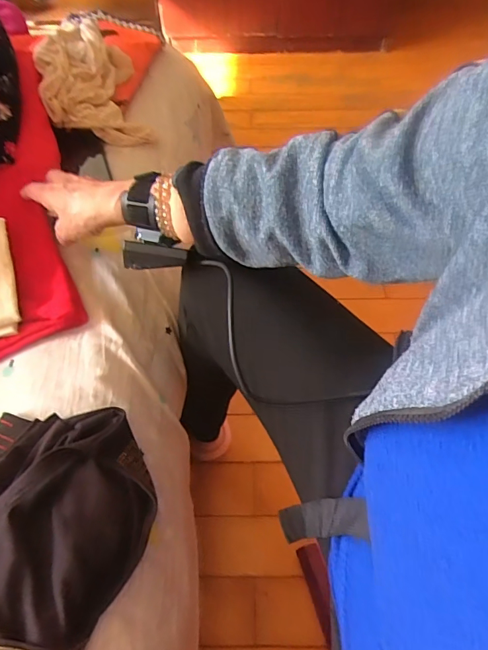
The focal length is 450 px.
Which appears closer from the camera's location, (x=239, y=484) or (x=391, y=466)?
(x=391, y=466)

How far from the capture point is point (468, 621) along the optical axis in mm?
170

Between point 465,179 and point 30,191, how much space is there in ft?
1.512

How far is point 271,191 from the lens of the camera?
360 millimetres

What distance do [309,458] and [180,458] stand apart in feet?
0.573

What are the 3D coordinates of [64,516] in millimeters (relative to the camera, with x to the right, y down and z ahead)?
(-151, 161, 381)

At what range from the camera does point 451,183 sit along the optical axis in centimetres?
24.7

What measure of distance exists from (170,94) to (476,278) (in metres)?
0.757

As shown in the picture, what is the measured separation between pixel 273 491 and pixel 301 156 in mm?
613

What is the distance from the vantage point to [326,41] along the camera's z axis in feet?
5.723

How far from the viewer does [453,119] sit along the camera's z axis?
0.783 ft

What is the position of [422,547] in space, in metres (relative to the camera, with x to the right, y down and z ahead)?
(0.078, 0.098, 0.198)

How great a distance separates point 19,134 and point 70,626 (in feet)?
1.858

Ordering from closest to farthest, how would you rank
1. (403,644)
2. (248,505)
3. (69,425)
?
(403,644) → (69,425) → (248,505)

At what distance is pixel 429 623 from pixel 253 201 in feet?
0.989

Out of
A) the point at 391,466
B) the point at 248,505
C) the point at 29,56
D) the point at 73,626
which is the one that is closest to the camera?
the point at 391,466

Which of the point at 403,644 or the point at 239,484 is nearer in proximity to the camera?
the point at 403,644

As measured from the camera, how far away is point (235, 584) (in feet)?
2.330

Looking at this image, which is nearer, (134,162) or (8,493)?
(8,493)

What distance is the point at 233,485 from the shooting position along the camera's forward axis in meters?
0.796

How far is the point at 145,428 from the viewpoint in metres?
0.484

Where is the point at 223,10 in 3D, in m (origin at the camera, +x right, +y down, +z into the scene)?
(-0.070, -1.086, 1.558)

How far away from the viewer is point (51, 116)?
0.651 m
